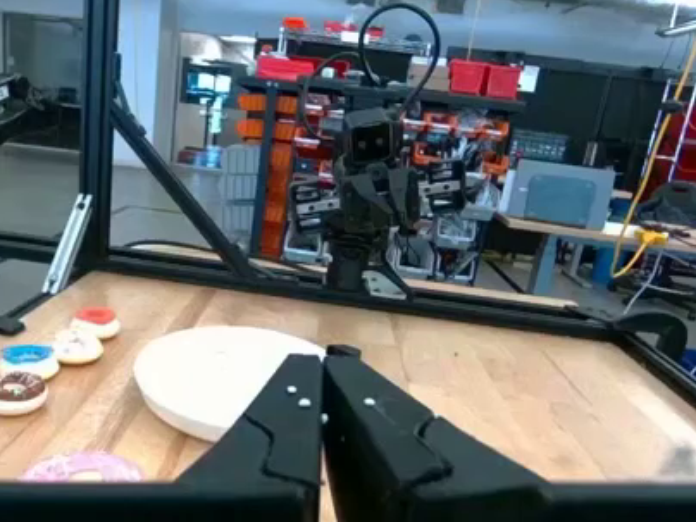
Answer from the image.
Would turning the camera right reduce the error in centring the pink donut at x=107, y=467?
No
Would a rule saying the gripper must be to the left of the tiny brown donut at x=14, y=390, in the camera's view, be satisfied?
No
